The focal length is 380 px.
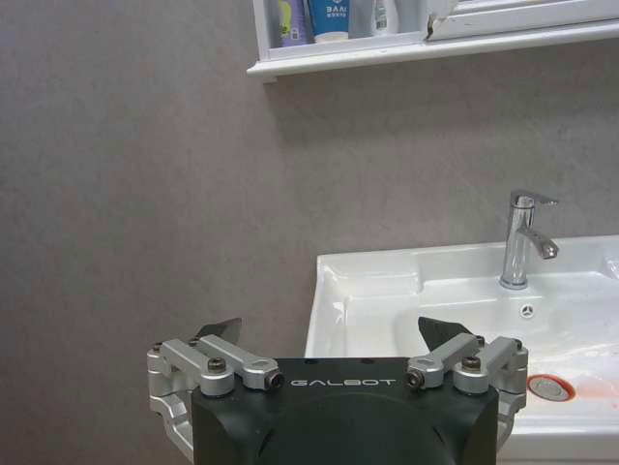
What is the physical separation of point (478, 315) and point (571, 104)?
44.1 cm

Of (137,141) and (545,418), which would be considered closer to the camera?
(545,418)

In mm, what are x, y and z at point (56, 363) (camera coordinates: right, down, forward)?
(-679, 335, 1006)

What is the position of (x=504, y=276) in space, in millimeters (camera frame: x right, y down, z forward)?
(390, 78, 766)

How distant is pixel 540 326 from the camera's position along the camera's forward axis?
717mm

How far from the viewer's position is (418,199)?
31.48 inches

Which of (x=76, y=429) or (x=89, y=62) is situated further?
(x=76, y=429)

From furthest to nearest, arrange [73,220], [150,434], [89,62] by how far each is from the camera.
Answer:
[150,434], [73,220], [89,62]

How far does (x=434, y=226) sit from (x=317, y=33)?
44.4cm

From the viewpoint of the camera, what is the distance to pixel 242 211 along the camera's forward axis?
83.8cm

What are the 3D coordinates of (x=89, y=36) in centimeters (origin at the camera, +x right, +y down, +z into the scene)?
(-44.5, -40.3, 75.6)

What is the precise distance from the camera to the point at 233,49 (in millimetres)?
742

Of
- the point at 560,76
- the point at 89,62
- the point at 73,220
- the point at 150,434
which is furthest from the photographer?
the point at 150,434

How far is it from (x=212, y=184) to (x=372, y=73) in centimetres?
40.1

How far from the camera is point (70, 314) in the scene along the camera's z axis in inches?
37.60

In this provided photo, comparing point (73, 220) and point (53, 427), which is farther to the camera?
point (53, 427)

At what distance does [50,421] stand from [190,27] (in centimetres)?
110.8

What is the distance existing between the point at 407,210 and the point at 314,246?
21.5 cm

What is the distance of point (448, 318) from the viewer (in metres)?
0.717

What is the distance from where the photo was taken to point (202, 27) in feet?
2.409

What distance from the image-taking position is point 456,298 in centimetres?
75.0

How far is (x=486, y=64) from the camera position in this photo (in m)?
0.713

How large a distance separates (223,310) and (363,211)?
408 millimetres
